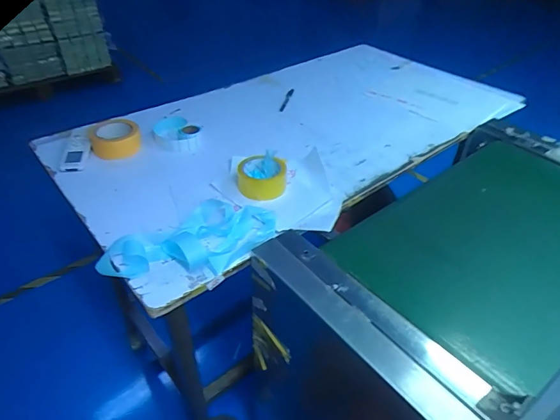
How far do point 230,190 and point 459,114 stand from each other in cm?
76.8

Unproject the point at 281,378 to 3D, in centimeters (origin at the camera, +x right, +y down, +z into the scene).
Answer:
(0.3, 42.1, 101.3)

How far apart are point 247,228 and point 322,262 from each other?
162 mm

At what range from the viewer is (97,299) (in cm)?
160.5

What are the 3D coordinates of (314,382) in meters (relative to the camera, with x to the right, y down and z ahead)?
(0.085, 0.426, 1.002)

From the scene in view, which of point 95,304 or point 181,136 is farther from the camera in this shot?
point 95,304

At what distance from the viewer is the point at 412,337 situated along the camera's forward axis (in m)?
0.556

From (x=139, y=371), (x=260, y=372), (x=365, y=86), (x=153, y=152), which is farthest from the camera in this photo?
(x=139, y=371)

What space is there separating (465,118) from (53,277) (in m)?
1.630

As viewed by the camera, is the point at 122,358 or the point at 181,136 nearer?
the point at 181,136

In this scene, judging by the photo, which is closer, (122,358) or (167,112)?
(167,112)

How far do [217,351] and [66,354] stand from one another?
583 millimetres

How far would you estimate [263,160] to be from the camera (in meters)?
0.847

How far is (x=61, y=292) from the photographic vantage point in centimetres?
160.3

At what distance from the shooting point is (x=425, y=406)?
0.514 metres

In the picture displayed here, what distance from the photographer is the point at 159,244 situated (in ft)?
2.229

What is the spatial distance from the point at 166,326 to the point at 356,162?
0.747 metres

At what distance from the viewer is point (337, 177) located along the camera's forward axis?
90.9cm

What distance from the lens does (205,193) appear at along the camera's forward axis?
2.752ft

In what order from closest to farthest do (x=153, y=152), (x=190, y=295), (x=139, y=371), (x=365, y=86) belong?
(x=190, y=295)
(x=153, y=152)
(x=365, y=86)
(x=139, y=371)

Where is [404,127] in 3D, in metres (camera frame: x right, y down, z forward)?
(0.317, -0.210, 1.036)

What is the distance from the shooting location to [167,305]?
0.607m

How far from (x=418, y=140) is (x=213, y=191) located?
52.7cm
